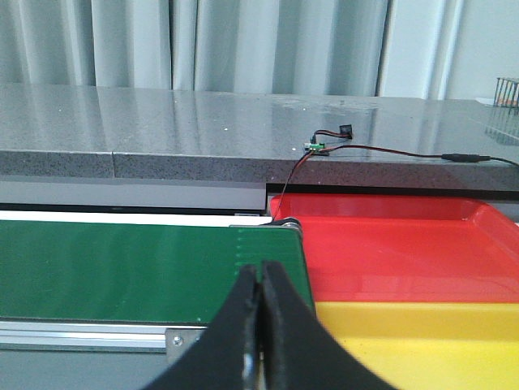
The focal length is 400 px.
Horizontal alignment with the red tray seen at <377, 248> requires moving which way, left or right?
Right

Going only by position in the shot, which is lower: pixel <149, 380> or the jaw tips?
Pixel <149, 380>

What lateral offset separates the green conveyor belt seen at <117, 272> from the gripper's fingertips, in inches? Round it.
5 in to the left

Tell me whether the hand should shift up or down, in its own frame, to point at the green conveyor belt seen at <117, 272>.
Down

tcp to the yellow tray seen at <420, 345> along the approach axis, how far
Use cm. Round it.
19 cm

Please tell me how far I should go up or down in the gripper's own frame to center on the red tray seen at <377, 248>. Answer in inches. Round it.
8 in down

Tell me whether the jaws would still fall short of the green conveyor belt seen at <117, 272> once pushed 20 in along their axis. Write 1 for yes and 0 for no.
0

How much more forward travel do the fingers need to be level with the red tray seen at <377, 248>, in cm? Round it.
37 cm

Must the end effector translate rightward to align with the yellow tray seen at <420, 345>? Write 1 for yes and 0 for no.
1

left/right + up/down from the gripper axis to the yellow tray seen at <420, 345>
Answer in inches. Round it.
6 in to the right / 8 in down

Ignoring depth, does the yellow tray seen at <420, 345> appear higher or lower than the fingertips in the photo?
Lower

